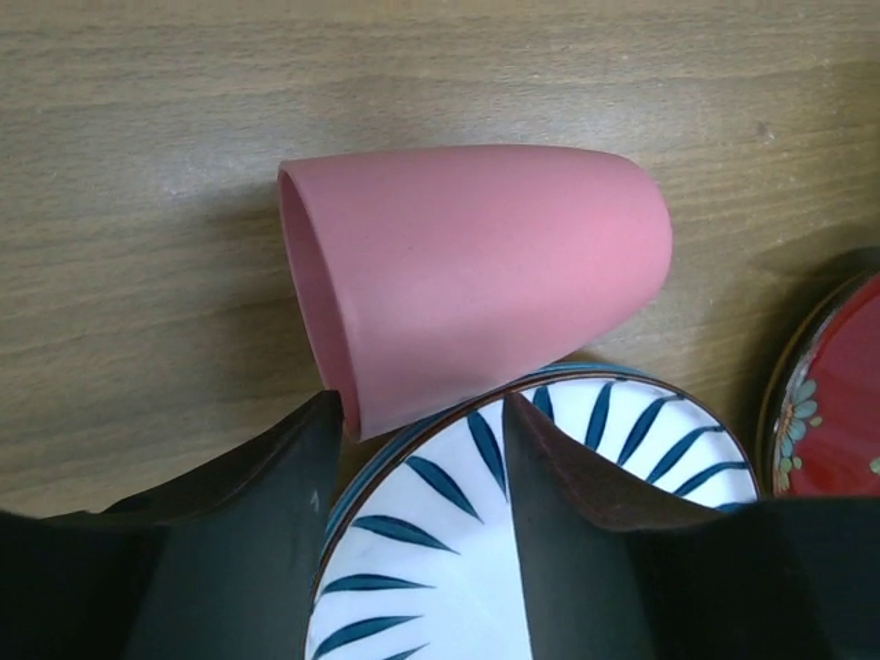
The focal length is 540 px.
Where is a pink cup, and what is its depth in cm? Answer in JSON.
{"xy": [454, 268], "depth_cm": 12.2}
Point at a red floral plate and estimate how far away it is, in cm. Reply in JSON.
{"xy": [820, 415], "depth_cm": 25.4}
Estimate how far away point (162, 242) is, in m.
0.172
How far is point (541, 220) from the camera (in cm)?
13.3
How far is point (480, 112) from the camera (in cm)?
19.4
